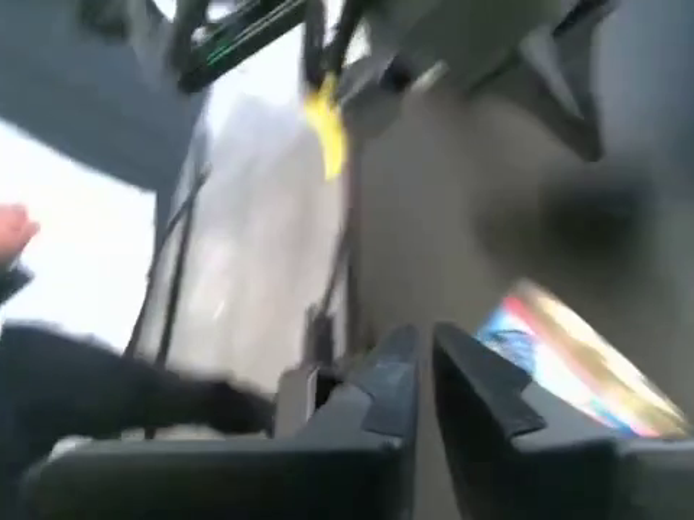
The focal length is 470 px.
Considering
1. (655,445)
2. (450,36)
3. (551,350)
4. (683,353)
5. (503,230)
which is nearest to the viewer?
(655,445)

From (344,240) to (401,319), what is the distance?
0.284ft

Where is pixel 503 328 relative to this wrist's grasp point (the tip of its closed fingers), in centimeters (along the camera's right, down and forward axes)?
(6.7, 1.9, 14.4)

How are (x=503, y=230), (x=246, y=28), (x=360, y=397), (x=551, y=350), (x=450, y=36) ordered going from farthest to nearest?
(x=246, y=28), (x=503, y=230), (x=551, y=350), (x=450, y=36), (x=360, y=397)

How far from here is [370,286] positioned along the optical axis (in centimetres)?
31.9

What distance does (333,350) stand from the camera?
0.308m

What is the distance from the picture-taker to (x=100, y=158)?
7.006ft

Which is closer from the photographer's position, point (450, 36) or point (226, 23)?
point (450, 36)

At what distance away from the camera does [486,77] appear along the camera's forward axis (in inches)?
7.97

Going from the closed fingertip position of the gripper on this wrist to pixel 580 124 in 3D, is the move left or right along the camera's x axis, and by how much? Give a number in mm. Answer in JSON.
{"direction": "right", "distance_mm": 90}

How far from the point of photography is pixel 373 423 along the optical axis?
61 mm

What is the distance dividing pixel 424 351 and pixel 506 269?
0.186 metres

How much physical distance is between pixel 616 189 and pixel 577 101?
2.59 inches

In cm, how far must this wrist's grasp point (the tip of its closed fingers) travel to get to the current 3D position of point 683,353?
15.9

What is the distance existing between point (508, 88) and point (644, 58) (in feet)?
0.404

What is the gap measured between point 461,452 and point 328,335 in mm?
235

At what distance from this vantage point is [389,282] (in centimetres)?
31.1

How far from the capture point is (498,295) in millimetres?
261

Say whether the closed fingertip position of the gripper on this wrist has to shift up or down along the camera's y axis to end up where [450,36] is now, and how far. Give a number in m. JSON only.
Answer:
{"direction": "up", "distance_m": 0.089}

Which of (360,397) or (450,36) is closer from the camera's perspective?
(360,397)

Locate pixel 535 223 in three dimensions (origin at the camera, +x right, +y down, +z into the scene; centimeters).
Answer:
(11.0, -2.1, 26.4)

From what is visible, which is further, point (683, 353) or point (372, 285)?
point (372, 285)

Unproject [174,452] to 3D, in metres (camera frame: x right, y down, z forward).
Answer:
(-0.013, 0.014, 0.036)

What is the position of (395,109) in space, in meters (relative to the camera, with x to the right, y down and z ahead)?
(0.025, -0.077, 0.237)

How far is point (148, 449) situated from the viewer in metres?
0.037

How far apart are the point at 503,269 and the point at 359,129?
113 millimetres

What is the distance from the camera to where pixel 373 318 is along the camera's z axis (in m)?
0.308
